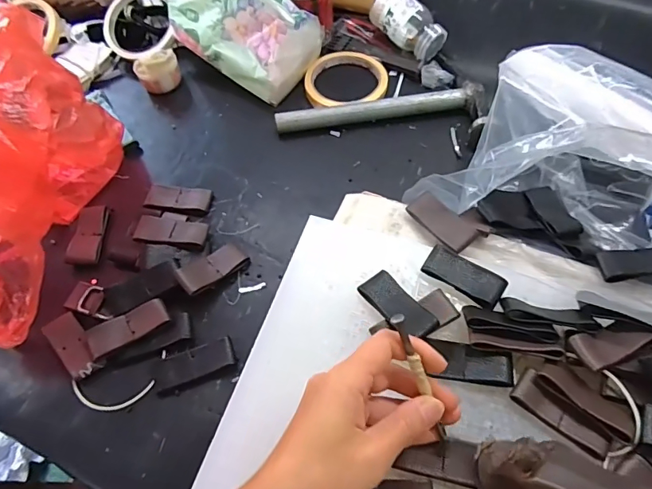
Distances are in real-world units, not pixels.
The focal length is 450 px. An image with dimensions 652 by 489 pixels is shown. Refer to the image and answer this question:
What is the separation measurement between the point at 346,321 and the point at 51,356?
24.0 cm

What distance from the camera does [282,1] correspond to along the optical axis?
0.464 metres

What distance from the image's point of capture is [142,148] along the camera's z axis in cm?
48.6

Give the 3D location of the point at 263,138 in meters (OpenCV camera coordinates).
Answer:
(-0.067, -0.114, 0.492)

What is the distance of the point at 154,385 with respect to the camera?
0.354 m

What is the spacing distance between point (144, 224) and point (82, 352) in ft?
0.393

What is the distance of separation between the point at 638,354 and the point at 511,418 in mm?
94

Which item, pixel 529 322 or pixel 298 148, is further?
pixel 298 148

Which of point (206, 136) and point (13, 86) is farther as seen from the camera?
point (206, 136)

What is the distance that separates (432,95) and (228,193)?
24.1 cm

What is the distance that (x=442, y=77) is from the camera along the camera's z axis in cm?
51.6

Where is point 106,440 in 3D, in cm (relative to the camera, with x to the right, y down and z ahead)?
(-16.1, 14.4, 33.3)

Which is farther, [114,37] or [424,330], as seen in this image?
[114,37]

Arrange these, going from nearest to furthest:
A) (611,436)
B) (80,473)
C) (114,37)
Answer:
(611,436)
(80,473)
(114,37)

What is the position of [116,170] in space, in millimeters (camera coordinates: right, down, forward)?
(-216, -77, 472)

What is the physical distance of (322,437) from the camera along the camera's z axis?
22.6cm

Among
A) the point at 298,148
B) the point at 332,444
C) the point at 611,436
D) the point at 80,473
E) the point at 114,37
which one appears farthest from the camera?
the point at 114,37

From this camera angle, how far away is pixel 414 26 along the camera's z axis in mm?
515

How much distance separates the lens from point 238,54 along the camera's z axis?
493 mm

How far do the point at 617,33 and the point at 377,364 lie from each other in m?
0.462

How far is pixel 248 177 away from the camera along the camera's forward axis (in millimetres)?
465

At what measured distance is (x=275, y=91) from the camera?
0.499m

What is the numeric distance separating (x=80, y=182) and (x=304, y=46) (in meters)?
0.273
